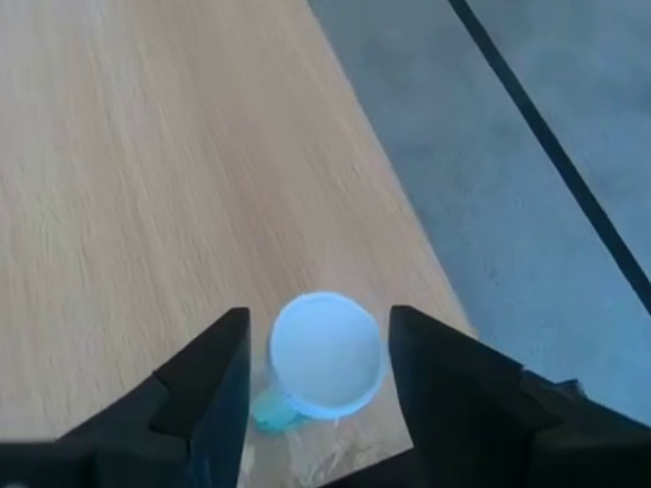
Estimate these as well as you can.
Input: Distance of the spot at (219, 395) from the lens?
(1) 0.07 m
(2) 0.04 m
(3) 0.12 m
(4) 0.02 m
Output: (1)
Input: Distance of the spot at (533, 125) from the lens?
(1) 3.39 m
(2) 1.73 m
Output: (2)
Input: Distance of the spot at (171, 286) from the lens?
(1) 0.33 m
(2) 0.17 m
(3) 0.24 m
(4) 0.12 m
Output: (2)
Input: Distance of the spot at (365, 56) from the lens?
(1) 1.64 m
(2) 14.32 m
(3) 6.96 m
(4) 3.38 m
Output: (1)
